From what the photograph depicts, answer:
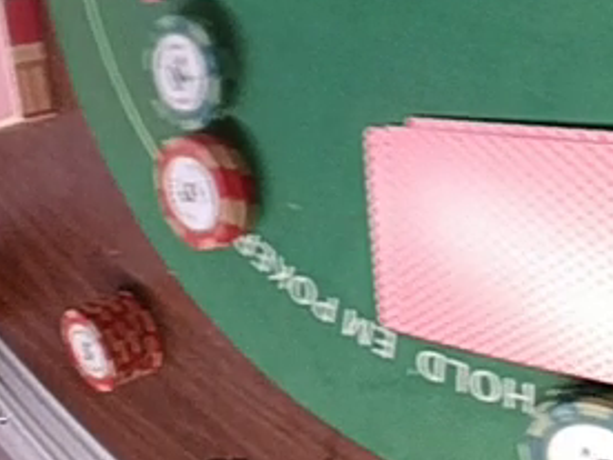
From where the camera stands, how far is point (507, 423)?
8.38 inches

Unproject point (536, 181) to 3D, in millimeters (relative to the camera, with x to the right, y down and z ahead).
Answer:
(57, -12, 180)

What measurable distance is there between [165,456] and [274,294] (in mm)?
159

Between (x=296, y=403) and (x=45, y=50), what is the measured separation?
0.656 ft

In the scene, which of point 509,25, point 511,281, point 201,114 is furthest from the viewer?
point 201,114

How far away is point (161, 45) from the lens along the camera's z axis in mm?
255

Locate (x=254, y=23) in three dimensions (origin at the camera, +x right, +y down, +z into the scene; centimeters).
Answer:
(-1.8, -6.5, 23.4)

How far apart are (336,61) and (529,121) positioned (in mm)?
63

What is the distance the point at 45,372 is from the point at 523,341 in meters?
0.353

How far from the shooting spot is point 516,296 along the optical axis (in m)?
0.194

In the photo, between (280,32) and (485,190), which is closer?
(485,190)

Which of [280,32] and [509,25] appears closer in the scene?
[509,25]

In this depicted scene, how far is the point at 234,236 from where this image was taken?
0.259 m

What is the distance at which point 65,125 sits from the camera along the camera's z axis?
347 mm

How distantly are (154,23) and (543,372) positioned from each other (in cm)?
18.2

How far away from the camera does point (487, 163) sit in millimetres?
189

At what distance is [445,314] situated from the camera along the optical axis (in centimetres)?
21.5

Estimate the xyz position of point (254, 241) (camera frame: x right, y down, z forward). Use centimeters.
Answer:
(-1.8, 0.4, 26.6)

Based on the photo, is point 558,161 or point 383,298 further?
point 383,298

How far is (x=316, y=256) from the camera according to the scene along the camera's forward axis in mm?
245

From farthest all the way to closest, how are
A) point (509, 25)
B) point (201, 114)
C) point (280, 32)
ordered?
point (201, 114) → point (280, 32) → point (509, 25)

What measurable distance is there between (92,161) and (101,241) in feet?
0.129

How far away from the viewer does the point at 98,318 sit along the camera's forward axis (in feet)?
1.074
